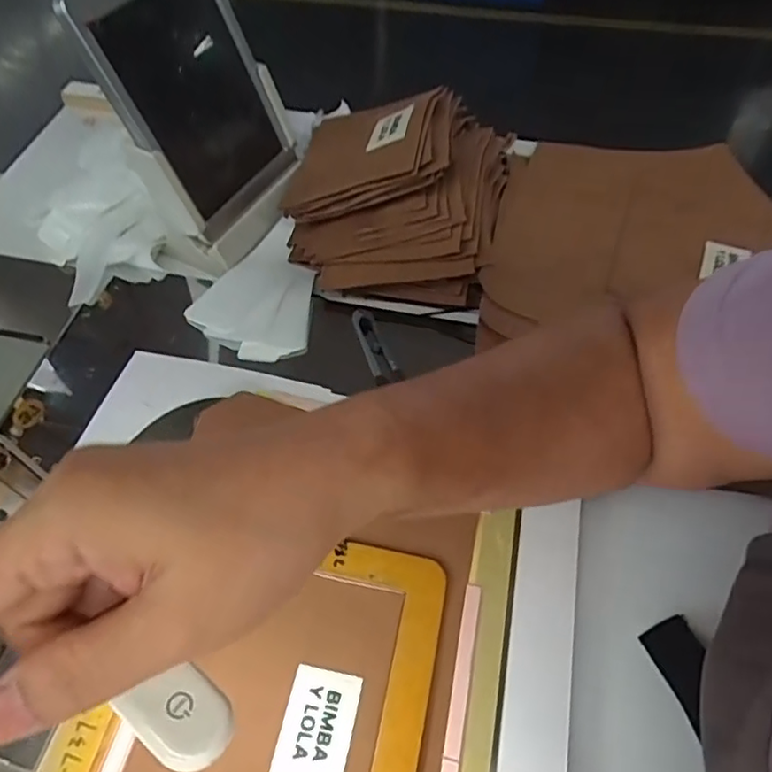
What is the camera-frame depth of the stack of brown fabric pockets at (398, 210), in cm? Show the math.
Edges: (283, 197), (500, 197)
Actual size parallel to the image plane ~ 21.1 cm
Apparent size = 500 - 283 = 217 px
Focal length ~ 590 px
Distance from the camera = focal length * actual size / apparent size = 590 * 21.1 / 217 = 57.4 cm
